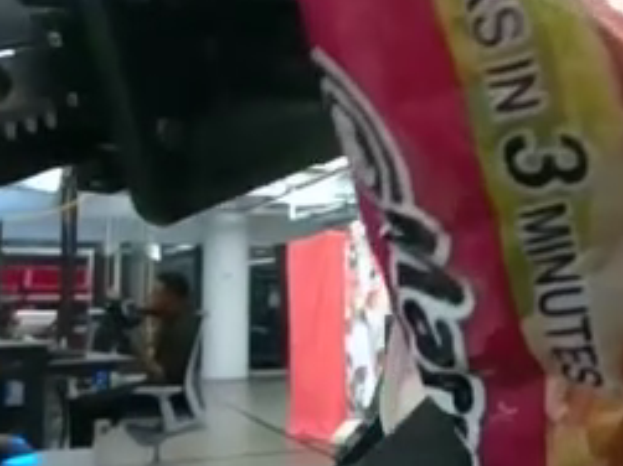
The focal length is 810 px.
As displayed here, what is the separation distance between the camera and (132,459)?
177.16 inches

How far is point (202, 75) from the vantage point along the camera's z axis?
15.7 cm

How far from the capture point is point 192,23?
0.502 feet

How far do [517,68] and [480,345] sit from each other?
24 millimetres

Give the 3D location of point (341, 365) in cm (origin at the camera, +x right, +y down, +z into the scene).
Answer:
(19.9, 82.6, 505.1)

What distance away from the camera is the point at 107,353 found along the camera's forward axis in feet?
13.712

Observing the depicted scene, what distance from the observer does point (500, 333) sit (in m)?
0.068

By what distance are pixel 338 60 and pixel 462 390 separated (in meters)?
0.031

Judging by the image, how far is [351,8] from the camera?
0.065 m

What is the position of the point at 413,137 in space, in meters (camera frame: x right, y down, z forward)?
(0.008, -0.008, 0.066)

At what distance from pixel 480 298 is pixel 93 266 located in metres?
4.423

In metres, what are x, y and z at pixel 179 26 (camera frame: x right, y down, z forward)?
(-0.022, -0.037, 0.152)

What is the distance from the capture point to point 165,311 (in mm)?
4406

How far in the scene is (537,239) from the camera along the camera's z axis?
0.212 ft

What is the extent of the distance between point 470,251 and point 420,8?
0.020m

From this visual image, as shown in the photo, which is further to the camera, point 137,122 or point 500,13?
point 137,122

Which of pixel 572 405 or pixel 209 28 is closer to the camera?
pixel 572 405

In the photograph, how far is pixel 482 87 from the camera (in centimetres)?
6.2

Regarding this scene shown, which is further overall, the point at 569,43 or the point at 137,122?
the point at 137,122
